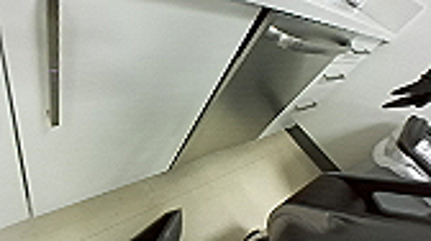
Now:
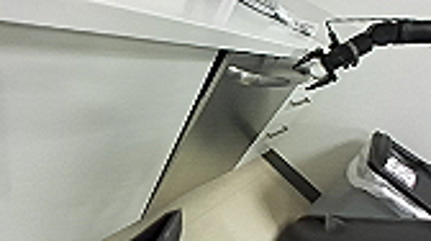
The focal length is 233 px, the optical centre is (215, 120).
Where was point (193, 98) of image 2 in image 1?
[229, 57]
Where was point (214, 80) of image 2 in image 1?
[252, 39]
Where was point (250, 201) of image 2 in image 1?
[269, 170]
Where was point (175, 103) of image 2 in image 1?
[213, 59]
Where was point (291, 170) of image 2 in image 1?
[314, 147]
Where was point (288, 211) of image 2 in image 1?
[304, 183]
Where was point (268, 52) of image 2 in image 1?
[312, 16]
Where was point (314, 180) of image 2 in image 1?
[335, 158]
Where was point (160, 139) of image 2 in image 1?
[195, 94]
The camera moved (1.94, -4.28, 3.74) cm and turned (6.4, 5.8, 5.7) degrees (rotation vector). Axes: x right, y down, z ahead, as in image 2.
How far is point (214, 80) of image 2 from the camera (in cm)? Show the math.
In image 1: (252, 39)
Lens distortion: small
Corrected for the turn = (252, 39) rotated by (-6.4, -5.8, -5.7) degrees = (221, 66)
Shift in y = 66 - 80 = -14 px
Pixels from centre = 66 - 120 = -54 px
Depth = (focal length × move down - pixels from centre × move ahead) / shift = (233 × (-4.28) - (-54) × 3.74) / (-14) = (-997.24 - (-201.96)) / (-14) = -795.28 / (-14) = 56.8 cm
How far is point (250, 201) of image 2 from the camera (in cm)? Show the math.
In image 1: (269, 170)
Lens distortion: small
Corrected for the turn = (269, 170) rotated by (-6.4, -5.8, -5.7) degrees = (252, 192)
Shift in y = 192 - 201 = -9 px, too small to triangulate
Depth ≈ 138.8 cm
